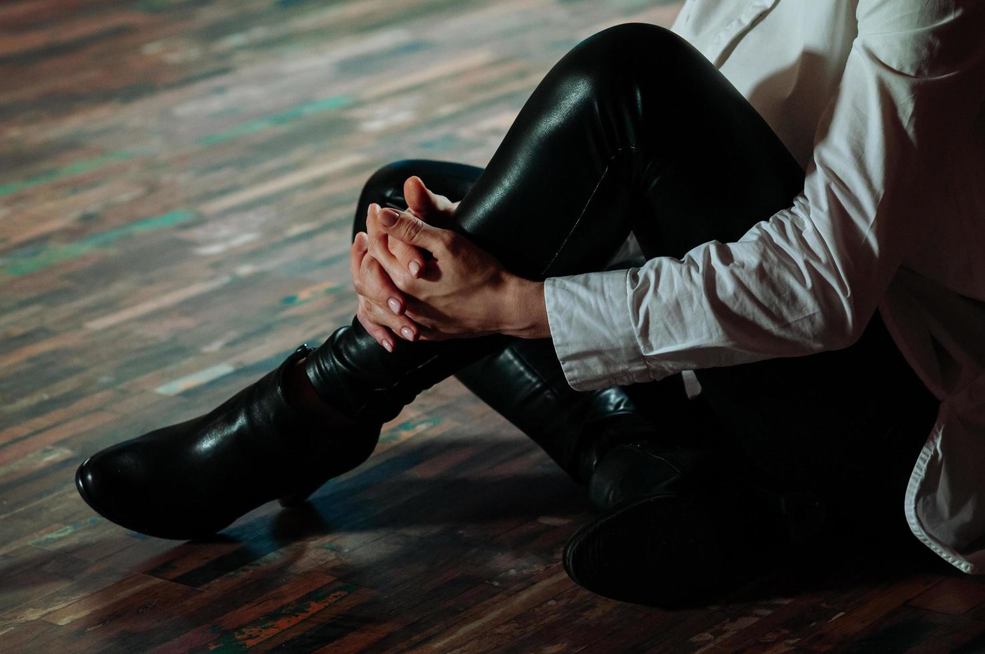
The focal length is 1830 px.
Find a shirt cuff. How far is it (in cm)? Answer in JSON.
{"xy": [594, 329], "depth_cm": 147.5}
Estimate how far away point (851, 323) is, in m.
1.427
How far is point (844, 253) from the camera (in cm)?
141.4
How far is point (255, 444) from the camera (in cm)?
170.6
